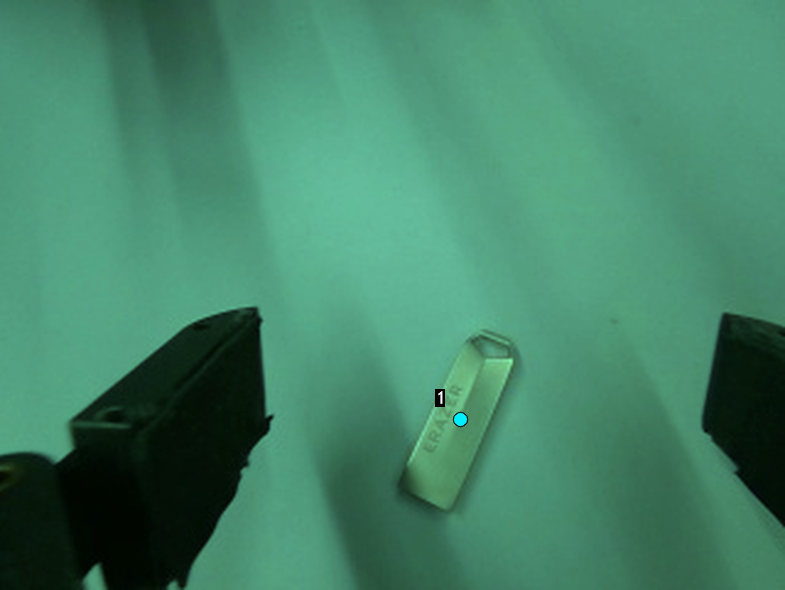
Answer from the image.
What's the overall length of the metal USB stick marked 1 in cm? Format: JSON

{"value_cm": 3.9}

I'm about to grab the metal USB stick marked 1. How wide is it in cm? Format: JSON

{"value_cm": 1.2}

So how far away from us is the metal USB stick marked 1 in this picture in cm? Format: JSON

{"value_cm": 11.5}

